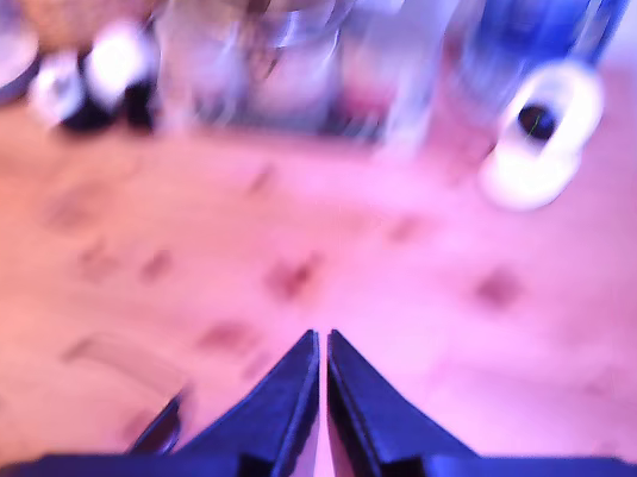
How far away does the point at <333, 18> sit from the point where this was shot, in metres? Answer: 0.560 metres
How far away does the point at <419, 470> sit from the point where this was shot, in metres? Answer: 0.057 metres
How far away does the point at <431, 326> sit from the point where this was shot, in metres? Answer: 0.484 metres
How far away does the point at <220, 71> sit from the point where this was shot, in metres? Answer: 0.578 metres
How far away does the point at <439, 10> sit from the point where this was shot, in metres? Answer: 0.569 metres
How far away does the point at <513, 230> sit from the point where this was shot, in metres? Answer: 0.547 metres
